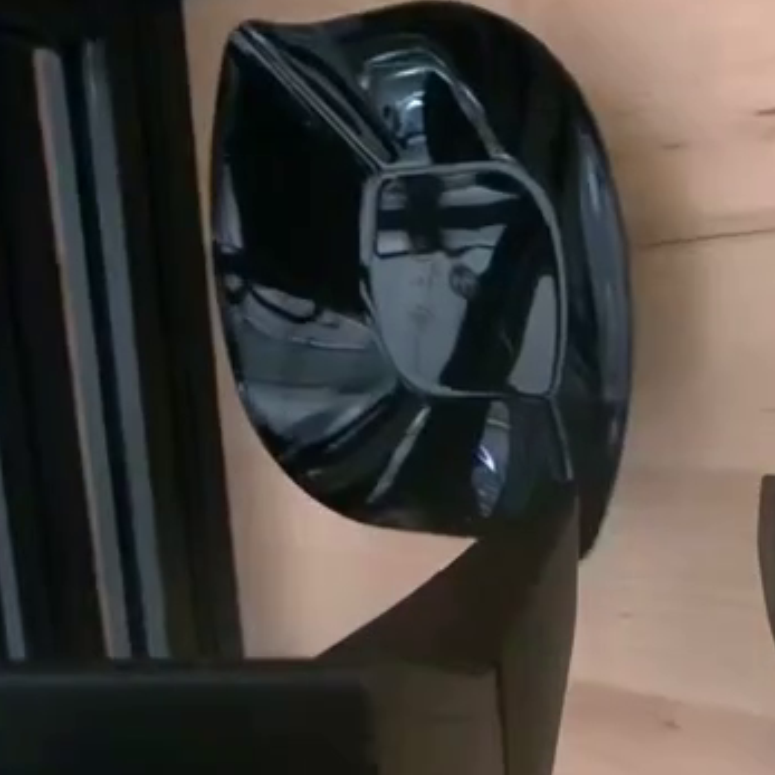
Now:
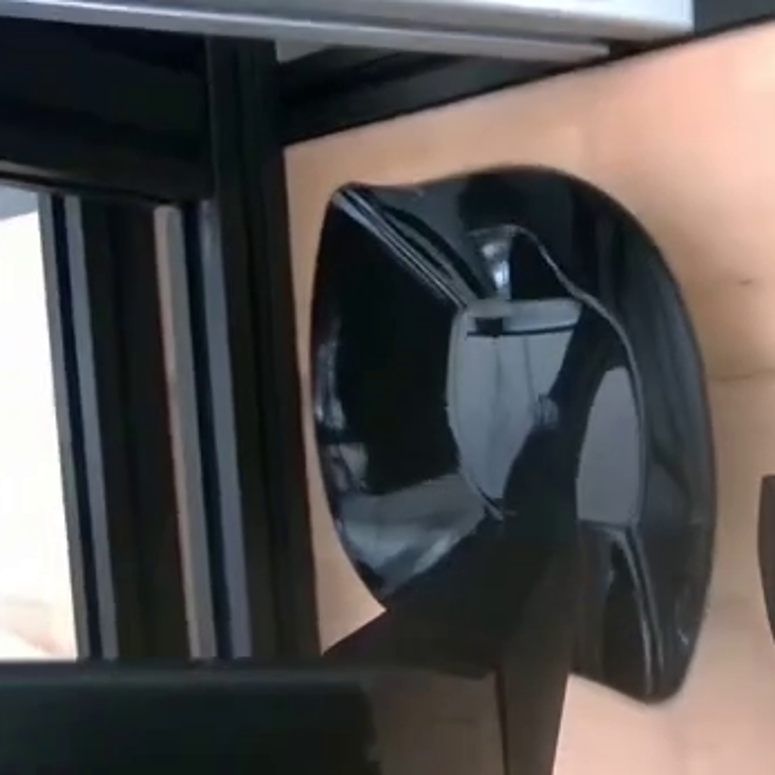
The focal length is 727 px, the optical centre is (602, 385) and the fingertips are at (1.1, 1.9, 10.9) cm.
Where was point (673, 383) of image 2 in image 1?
[595, 254]
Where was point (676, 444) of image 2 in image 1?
[595, 317]
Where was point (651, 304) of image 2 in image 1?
[575, 171]
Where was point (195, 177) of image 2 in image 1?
[77, 12]
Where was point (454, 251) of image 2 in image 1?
[365, 100]
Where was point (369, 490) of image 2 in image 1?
[274, 346]
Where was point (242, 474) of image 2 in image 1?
[142, 359]
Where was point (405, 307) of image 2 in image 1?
[310, 164]
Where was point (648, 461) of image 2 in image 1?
[568, 332]
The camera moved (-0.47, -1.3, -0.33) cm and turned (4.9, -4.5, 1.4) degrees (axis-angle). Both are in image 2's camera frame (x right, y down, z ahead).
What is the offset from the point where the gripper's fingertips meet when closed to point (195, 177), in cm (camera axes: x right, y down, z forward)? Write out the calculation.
In image 1: (77, 12)
Lens distortion: small
Corrected for the turn = (77, 12) rotated by (-4.9, 4.5, -1.4) degrees = (169, 115)
Shift in y = 115 - 177 = -62 px
Pixels from centre = 115 - 385 = -270 px
Depth = (focal length * move down - pixels from centre * move ahead) / shift = (727 * (-1.3) - (-270) * (-0.33)) / (-62) = (-945.1 - 89.1) / (-62) = -1034.2 / (-62) = 16.7 cm
Right of the camera = (x - centre x) * depth / focal length = (195 - 602) * 16.7 / 727 = -9.3 cm
Down from the camera = (y - centre y) * depth / focal length = (177 - 385) * 16.7 / 727 = -4.8 cm
From the fingertips = (right, down, depth) - fingertips = (-9.3, -4.8, 16.7) - (1.1, 1.9, 10.9) = (-10.4, -6.7, 5.8) cm
If I closed now, would that point be between the fingertips? no
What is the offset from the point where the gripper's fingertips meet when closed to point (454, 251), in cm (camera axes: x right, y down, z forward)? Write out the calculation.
In image 1: (365, 100)
Lens distortion: small
Corrected for the turn = (365, 100) rotated by (-4.9, 4.5, -1.4) degrees = (427, 180)
Shift in y = 180 - 251 = -71 px
Pixels from centre = 180 - 385 = -205 px
Depth = (focal length * move down - pixels from centre * move ahead) / shift = (727 * (-1.3) - (-205) * (-0.33)) / (-71) = (-945.1 - 67.65) / (-71) = -1012.75 / (-71) = 14.3 cm
Right of the camera = (x - centre x) * depth / focal length = (454 - 602) * 14.3 / 727 = -2.9 cm
Down from the camera = (y - centre y) * depth / focal length = (251 - 385) * 14.3 / 727 = -2.6 cm
From the fingertips = (right, down, depth) - fingertips = (-2.9, -2.6, 14.3) - (1.1, 1.9, 10.9) = (-4.0, -4.5, 3.4) cm
If I closed now, would that point be between the fingertips? no
